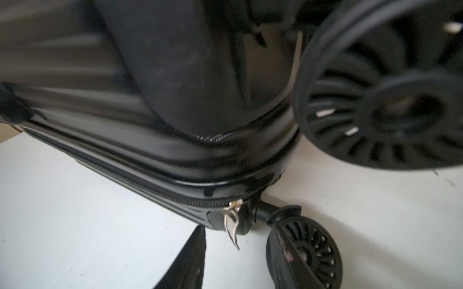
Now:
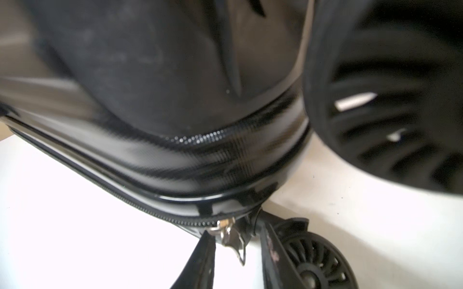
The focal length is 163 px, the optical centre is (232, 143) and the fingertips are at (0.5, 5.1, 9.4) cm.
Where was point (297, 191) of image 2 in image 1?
[292, 185]
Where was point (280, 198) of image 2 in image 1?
[276, 191]
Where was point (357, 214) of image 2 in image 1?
[343, 203]
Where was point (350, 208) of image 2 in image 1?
[338, 199]
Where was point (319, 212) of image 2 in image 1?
[310, 202]
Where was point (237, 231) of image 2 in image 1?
[241, 216]
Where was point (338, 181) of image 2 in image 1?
[327, 176]
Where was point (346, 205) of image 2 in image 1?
[334, 196]
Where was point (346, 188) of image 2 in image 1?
[334, 182]
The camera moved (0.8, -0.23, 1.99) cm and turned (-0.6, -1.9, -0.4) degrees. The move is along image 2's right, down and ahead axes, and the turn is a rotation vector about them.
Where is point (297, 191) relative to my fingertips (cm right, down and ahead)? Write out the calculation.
In image 1: (292, 185)
Lens distortion: small
Corrected for the turn = (292, 185) rotated by (0.6, 1.9, 0.4) degrees = (298, 184)
Parallax in y = 184 - 191 = -7 px, too small to triangulate
Depth by eye ≈ 18.4 cm
Right of the camera ≈ 7.4 cm
Down from the camera ≈ 5.1 cm
From the fingertips = (right, down, depth) - fingertips = (7.4, 5.1, 18.4) - (0.5, 5.1, 9.4) = (6.9, 0.0, 9.0) cm
Would the fingertips close on that exact spot? no
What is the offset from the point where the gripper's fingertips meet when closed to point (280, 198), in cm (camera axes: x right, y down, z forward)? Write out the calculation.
In image 1: (276, 191)
Lens distortion: small
Corrected for the turn = (276, 191) rotated by (0.6, 1.9, 0.4) degrees = (281, 190)
Parallax in y = 190 - 198 = -8 px, too small to triangulate
Depth by eye ≈ 18.0 cm
Right of the camera ≈ 5.3 cm
Down from the camera ≈ 5.8 cm
From the fingertips = (right, down, depth) - fingertips = (5.3, 5.8, 18.0) - (0.5, 5.1, 9.4) = (4.8, 0.7, 8.6) cm
Would the fingertips close on that exact spot? no
